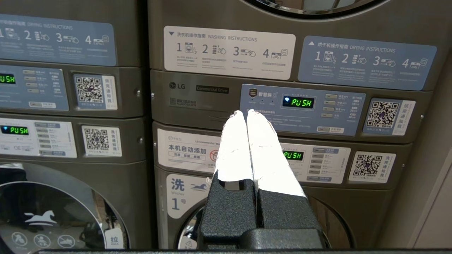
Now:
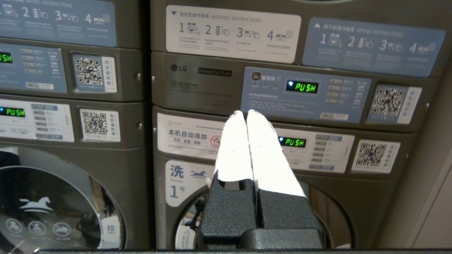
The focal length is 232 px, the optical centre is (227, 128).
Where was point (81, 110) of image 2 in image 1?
[83, 127]
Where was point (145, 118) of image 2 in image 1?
[145, 133]
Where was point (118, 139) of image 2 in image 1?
[120, 154]
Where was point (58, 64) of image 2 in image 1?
[59, 83]
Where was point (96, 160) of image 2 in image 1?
[99, 174]
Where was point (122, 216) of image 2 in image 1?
[125, 226]
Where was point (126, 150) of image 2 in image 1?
[128, 165]
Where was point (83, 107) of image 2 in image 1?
[85, 124]
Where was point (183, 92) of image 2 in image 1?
[182, 109]
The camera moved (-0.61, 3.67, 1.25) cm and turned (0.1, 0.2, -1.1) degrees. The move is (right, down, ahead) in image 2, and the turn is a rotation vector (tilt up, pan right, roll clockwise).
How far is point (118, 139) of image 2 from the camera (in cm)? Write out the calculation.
Match in image 1: (120, 154)
Lens distortion: small
Without the rotation = (120, 154) rotated by (-0.1, -0.2, 1.1) degrees = (119, 152)
Disparity in y = 152 - 139 = 13 px
Pixels from centre = 152 - 128 = 24 px
Depth = (focal length · move down - pixels from centre · move ahead) / disparity = (232 · 3.67 - 24 · 1.25) / 13 = (851.44 - 30) / 13 = 821.44 / 13 = 63.2 cm
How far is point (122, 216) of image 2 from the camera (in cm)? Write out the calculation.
Match in image 1: (125, 226)
Lens distortion: small
Without the rotation = (125, 226) rotated by (-0.1, -0.2, 1.1) degrees = (122, 225)
Disparity in y = 225 - 216 = 9 px, too small to triangulate
Depth ≈ 71.4 cm
